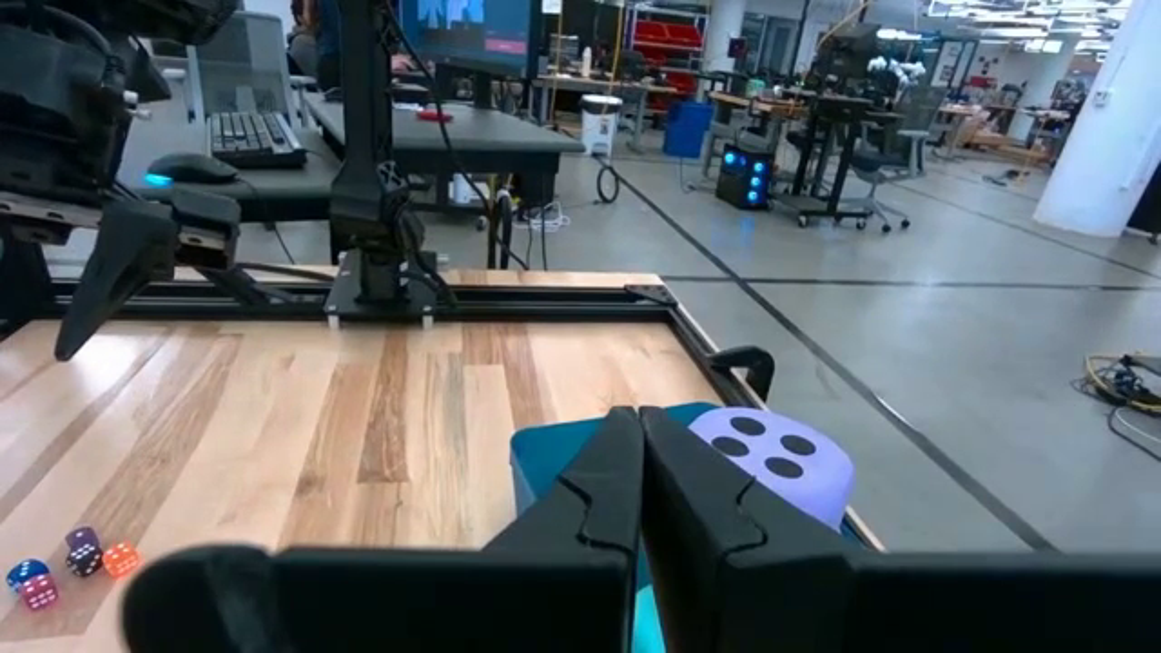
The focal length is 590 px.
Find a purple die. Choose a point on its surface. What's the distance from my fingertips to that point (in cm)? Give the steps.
Where the fingertips would meet: pixel (639, 428), depth ~ 10.9 cm
Purple die: pixel (771, 445), depth ~ 28.9 cm
Forward = object depth - fingertip depth = 28.9 - 10.9 = 18.0 cm
Right of the fingertips ~ 8.3 cm
Down from the fingertips ~ 3.9 cm
Straight-line distance = sqrt(forward**2 + right**2 + down**2) = sqrt(18.0**2 + 8.3**2 + 3.9**2) = 20.2 cm
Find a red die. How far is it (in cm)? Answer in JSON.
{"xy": [39, 590], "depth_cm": 34.2}
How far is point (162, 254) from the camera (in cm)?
31.9
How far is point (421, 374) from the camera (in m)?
0.612
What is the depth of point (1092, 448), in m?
2.191
